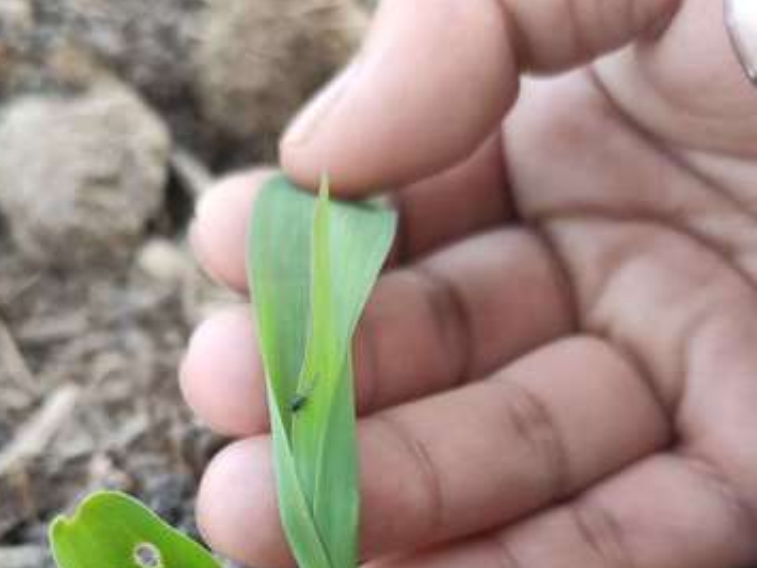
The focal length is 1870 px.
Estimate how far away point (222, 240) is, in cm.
28.5
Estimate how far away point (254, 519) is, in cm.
25.1
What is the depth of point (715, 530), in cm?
28.5
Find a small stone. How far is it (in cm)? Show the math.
Location: (79, 174)
Edge pixels: (11, 233), (150, 109)
Size in pixels = √((150 - 11)² + (233 - 109)²) = 186 px
Physical size ≈ 3.4 cm
Distance from the camera = focal length × physical size / size in pixels = 1870 × 3.4 / 186 = 34.2 cm
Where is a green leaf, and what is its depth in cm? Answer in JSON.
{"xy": [314, 372], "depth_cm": 22.6}
